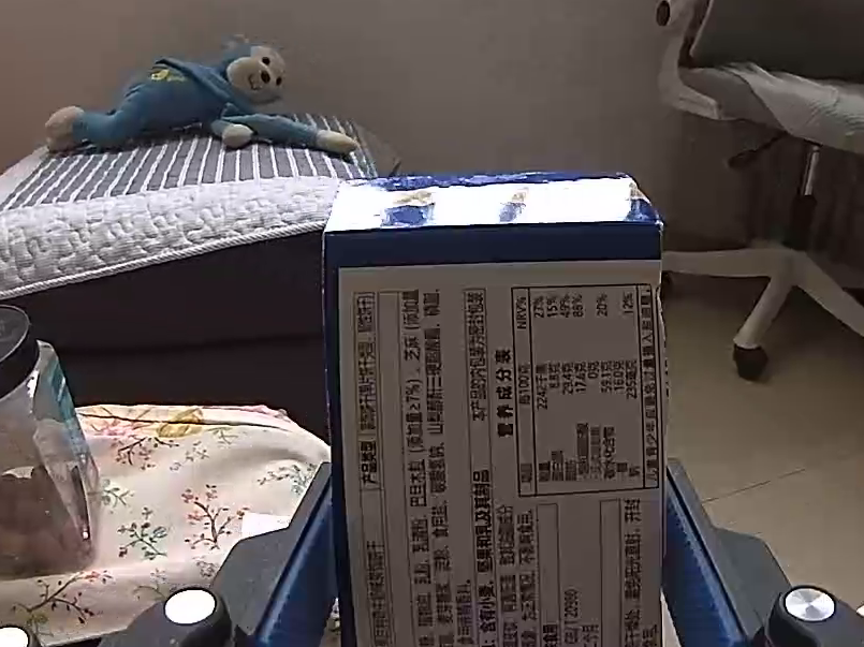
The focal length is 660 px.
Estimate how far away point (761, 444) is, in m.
0.942
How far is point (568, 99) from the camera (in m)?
1.323
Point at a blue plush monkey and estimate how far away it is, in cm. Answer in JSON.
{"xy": [223, 97], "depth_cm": 84.1}
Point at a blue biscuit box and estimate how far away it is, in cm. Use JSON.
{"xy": [498, 377], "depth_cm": 10.4}
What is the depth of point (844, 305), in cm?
116.1
